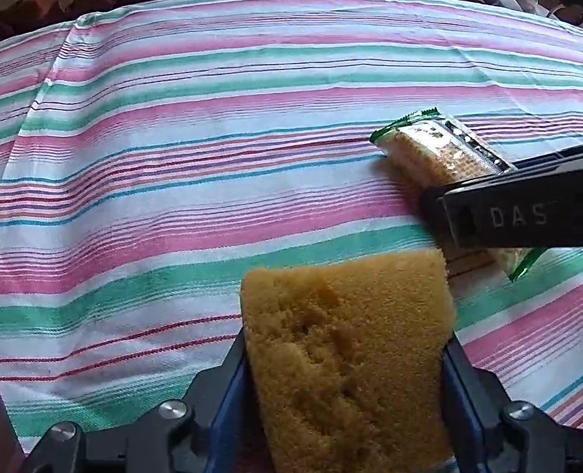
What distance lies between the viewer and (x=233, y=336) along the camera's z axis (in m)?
0.13

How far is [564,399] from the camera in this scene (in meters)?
0.12

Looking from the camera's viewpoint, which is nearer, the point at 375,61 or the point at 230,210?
the point at 230,210

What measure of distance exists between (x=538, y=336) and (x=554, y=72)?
0.34 metres

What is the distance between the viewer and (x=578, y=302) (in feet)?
0.49

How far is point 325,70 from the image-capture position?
25.5 cm

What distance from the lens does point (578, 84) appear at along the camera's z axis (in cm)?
31.6

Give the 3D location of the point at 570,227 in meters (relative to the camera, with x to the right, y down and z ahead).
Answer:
(0.066, -0.002, 0.076)

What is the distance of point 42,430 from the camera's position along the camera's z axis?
108mm

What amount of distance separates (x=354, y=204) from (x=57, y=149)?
0.17 meters

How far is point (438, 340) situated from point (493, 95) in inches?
9.70

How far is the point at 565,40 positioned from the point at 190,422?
62.6cm

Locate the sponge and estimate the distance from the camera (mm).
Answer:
(354, 372), 97 mm

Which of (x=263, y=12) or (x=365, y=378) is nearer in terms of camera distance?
(x=365, y=378)

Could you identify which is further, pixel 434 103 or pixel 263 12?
pixel 263 12

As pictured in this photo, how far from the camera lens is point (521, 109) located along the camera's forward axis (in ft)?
0.84

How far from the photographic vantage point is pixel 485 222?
10.0 cm

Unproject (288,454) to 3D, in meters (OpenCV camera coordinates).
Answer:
(-0.003, 0.057, 0.092)
